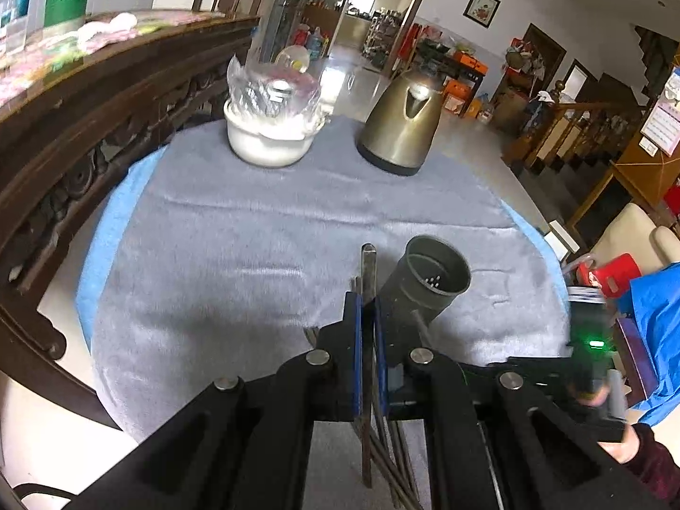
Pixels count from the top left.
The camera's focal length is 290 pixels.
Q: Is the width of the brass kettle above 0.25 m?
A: No
